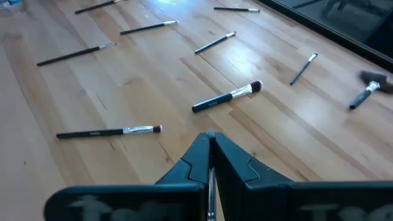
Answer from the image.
Seen from the camera, the point at (x=364, y=132) lies further off than the point at (x=132, y=133) by about 0.05 m.
In the depth comparison of the point at (x=165, y=124) and the point at (x=71, y=54), the closer one is the point at (x=165, y=124).
The range from the camera to the pale-tipped brush @ (x=228, y=98) is 0.34 m.
Looking through the camera, the point at (x=175, y=37) is about 0.45 m away.
